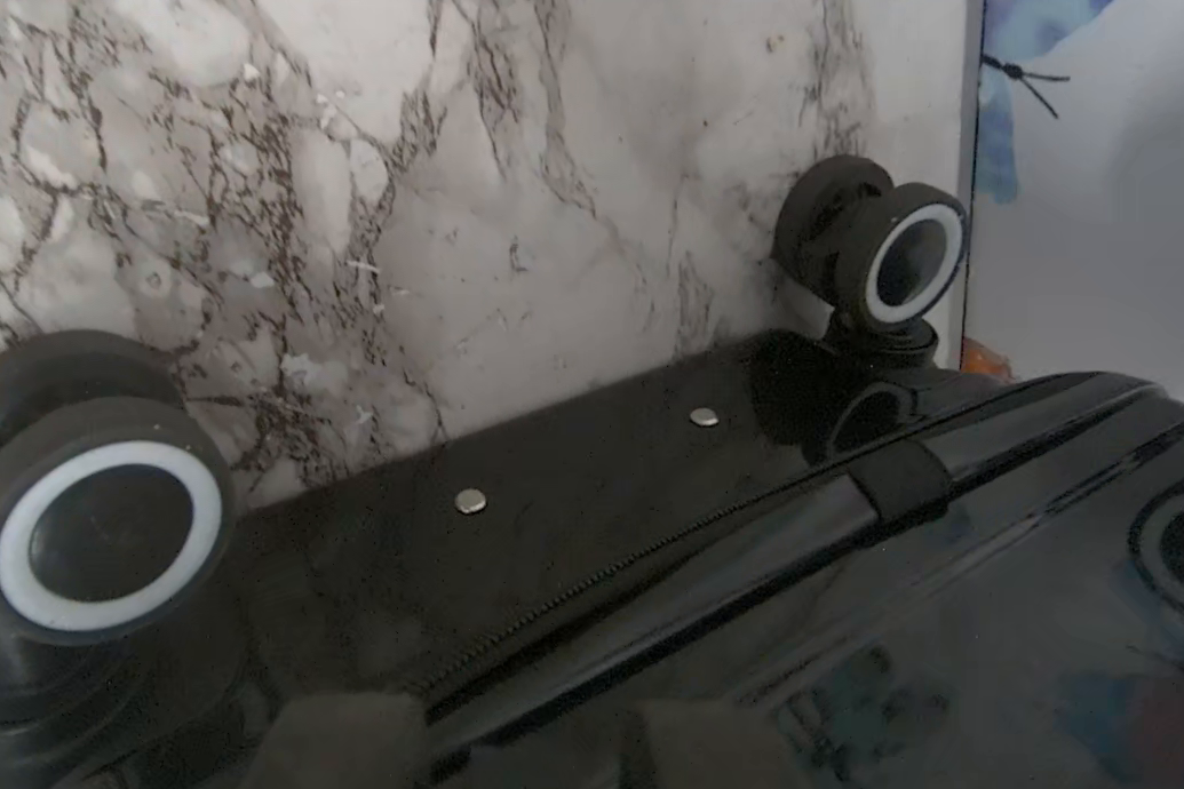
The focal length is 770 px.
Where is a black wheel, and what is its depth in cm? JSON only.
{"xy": [100, 510], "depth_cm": 14.8}
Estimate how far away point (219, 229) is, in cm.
20.3
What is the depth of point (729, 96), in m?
0.277
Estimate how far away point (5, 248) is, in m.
0.180
